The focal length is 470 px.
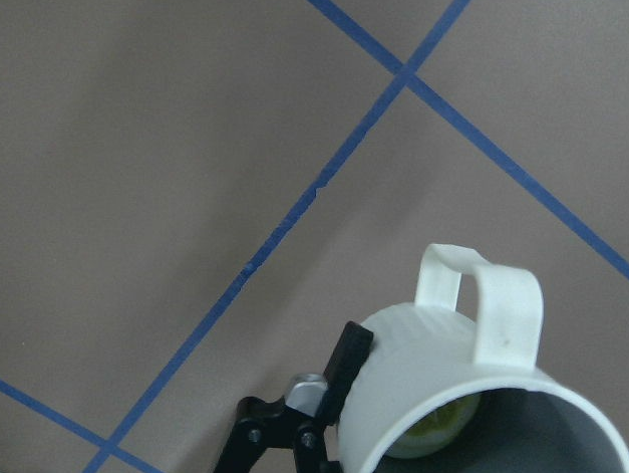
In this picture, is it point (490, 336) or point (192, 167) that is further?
point (192, 167)

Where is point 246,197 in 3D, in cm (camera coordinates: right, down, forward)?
(-5.1, -2.9, 34.9)

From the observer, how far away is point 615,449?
0.16m

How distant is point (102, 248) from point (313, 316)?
0.17m

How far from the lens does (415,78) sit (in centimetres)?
33.3

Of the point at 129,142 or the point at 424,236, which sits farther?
the point at 424,236

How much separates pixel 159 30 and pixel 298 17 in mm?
95

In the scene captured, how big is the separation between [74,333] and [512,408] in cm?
32.6

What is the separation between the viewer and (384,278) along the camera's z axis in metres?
0.37

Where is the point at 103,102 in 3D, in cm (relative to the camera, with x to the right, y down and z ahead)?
(-14.7, -9.3, 32.7)

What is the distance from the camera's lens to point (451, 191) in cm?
35.5

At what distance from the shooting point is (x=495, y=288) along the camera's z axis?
0.509 ft

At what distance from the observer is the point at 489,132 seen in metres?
0.34

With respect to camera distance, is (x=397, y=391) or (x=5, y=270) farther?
(x=5, y=270)

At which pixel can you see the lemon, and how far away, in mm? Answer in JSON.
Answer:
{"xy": [435, 432], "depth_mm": 214}

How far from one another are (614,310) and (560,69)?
0.668 feet

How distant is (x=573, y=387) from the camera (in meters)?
0.41

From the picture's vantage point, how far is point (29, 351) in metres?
0.37
